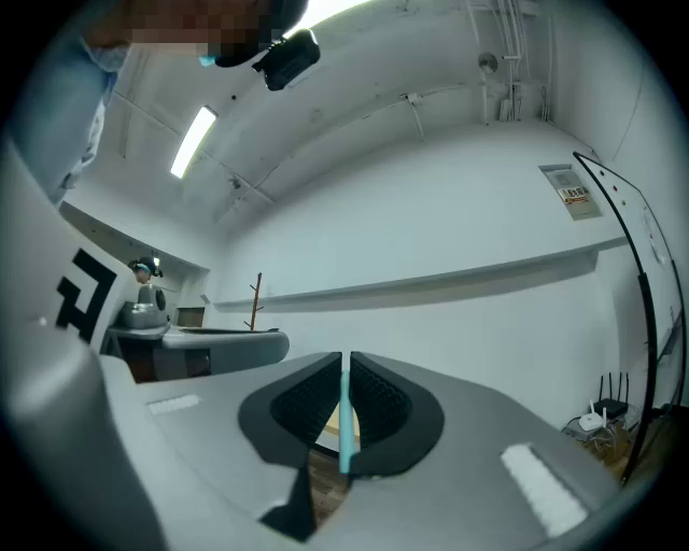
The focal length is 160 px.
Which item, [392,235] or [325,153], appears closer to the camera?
[392,235]

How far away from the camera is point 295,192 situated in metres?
2.185

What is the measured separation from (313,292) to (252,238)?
182.6 centimetres

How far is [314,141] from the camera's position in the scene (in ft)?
4.833

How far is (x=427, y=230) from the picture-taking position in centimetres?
99.4

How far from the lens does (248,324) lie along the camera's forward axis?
1.455 metres

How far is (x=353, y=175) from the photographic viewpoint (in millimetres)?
1607

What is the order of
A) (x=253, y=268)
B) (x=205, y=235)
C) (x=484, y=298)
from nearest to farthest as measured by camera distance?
1. (x=484, y=298)
2. (x=253, y=268)
3. (x=205, y=235)

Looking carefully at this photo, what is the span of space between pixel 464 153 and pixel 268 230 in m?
2.467

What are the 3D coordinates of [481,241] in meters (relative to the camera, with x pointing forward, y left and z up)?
(0.789, -0.803, 0.185)

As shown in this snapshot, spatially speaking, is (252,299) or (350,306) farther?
(252,299)

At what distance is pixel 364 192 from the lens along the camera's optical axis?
4.692 ft

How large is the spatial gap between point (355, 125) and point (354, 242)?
1338mm

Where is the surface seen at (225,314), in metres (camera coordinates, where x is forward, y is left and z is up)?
(2.452, 2.134, -0.746)

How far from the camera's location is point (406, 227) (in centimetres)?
108.6

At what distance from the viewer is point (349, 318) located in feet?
4.104

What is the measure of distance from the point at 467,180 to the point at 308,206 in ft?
5.347
